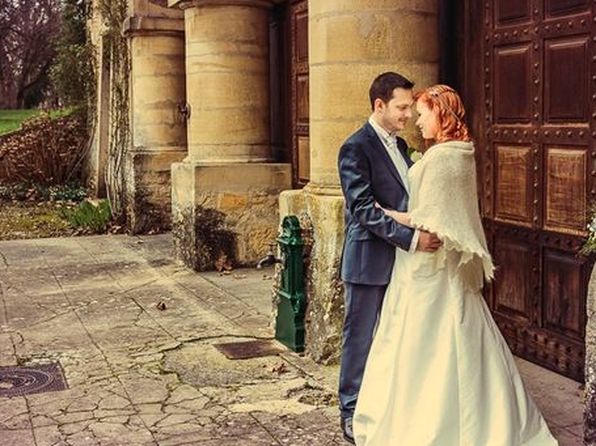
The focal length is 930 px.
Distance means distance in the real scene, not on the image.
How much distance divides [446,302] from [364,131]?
957 mm

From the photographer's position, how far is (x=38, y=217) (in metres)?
14.6

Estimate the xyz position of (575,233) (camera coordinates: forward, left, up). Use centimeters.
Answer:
(536, -161, -6)

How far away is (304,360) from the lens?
6209mm

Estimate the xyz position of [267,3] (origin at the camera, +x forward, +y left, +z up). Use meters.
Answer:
(9.43, 0.31, 2.24)

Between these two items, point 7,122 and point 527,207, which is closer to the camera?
point 527,207

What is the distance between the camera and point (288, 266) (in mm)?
6434

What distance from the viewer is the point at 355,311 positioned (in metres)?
4.69

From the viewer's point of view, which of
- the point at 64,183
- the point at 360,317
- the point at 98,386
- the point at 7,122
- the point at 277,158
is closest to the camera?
the point at 360,317

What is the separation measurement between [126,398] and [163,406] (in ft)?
0.95

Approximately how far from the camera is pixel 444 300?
4.19m

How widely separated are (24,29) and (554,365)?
2947cm

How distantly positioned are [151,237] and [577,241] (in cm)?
776

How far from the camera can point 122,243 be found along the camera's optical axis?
11.8m

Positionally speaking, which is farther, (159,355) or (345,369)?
(159,355)

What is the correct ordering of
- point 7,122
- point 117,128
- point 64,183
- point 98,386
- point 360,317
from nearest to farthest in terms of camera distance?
1. point 360,317
2. point 98,386
3. point 117,128
4. point 64,183
5. point 7,122

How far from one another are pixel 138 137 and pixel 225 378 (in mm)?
7227

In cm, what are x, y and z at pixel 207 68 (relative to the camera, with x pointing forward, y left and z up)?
(944, 92, 157)

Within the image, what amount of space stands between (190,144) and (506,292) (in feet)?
15.3

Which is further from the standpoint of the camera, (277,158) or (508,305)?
(277,158)

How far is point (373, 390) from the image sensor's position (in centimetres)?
443

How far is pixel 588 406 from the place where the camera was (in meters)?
3.56

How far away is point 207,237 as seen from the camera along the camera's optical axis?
380 inches
